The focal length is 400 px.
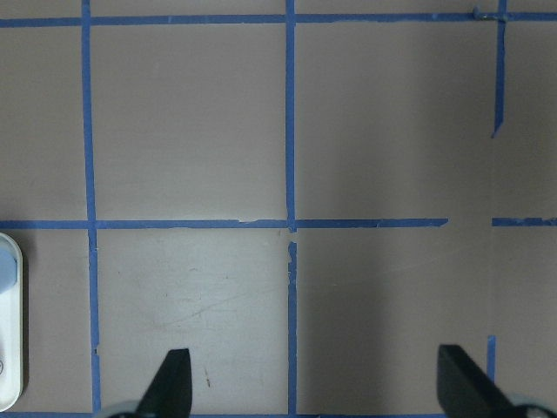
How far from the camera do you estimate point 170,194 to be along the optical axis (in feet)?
1.58

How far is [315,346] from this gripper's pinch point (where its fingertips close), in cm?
34.6

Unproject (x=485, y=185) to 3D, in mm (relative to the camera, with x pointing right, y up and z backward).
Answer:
(240, 30, -475)

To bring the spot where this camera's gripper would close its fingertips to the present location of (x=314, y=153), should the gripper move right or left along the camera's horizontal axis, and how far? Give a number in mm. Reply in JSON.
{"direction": "right", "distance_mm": 27}

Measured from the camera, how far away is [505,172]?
1.554 feet

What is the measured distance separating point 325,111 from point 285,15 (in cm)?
12.0

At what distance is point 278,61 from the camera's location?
47.0 centimetres

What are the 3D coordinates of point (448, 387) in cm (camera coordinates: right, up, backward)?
(5.6, -5.9, -13.5)

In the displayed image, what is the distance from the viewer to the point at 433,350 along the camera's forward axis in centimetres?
48.7

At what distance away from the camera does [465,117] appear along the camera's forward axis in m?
0.47

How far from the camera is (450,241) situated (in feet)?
1.57

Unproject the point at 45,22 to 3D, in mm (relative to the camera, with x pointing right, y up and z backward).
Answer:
(-276, 221, -471)

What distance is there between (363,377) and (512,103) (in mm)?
369

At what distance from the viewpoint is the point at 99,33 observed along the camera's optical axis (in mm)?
471

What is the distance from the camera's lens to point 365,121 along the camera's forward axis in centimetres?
47.3

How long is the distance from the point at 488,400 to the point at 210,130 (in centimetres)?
41.8

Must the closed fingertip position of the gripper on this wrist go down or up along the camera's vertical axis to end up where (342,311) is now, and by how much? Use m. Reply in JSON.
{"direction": "down", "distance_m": 0.064}

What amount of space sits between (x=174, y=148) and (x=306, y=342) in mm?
281

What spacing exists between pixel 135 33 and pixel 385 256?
394 mm

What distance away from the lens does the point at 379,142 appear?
0.47 metres

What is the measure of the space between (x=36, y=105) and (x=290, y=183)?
1.033 ft

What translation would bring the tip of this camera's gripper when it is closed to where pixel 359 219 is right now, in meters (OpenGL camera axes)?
(0.080, 0.048, -0.319)
